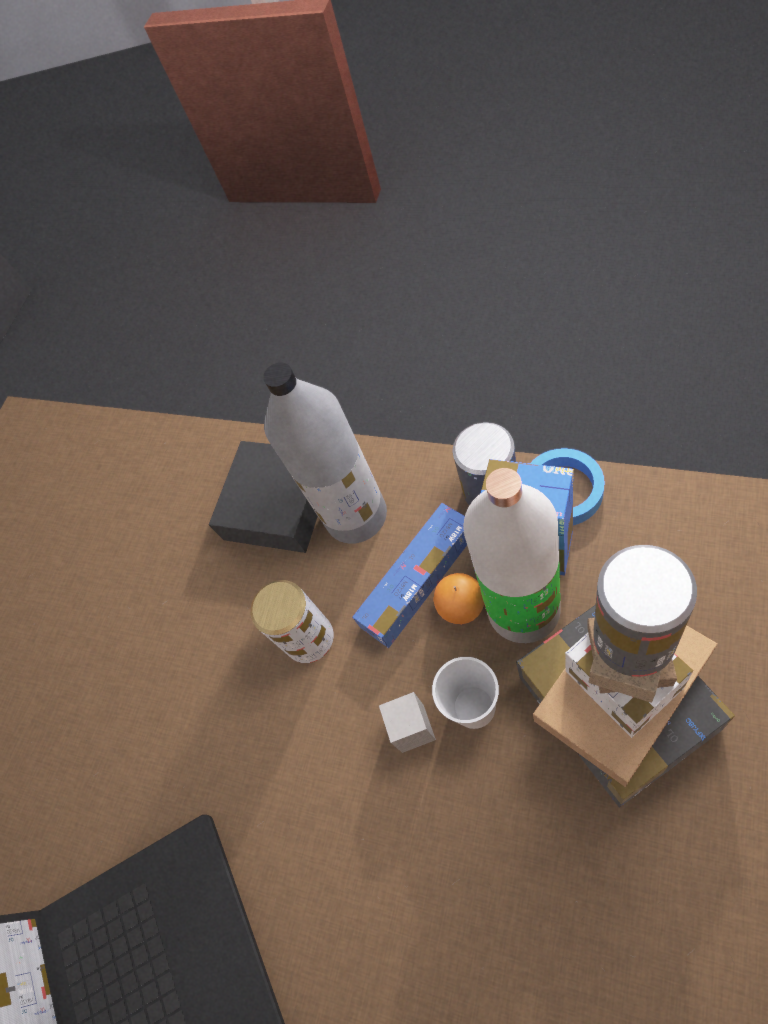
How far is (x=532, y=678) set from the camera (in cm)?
78.3

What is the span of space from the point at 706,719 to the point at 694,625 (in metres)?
0.141

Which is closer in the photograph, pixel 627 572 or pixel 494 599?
pixel 627 572

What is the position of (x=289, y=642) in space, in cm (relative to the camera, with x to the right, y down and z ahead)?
(-10.9, 15.0, 84.6)

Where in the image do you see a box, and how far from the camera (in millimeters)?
(413,576), 900 millimeters

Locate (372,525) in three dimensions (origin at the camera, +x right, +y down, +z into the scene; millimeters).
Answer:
(-15, 18, 966)

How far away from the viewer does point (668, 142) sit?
2.436m

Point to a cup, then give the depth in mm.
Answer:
(466, 692), 859 mm

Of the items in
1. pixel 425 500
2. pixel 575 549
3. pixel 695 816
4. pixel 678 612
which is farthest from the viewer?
pixel 425 500

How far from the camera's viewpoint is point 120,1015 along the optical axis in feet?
2.542

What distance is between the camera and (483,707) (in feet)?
2.778

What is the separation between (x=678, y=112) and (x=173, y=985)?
9.194 feet

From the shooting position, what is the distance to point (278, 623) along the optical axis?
822mm

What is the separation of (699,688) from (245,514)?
1.923ft

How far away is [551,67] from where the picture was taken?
108.11 inches

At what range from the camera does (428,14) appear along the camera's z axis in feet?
10.109

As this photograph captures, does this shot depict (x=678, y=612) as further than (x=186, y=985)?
No

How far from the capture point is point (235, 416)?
230.6cm

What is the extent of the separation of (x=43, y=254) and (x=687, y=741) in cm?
300.5
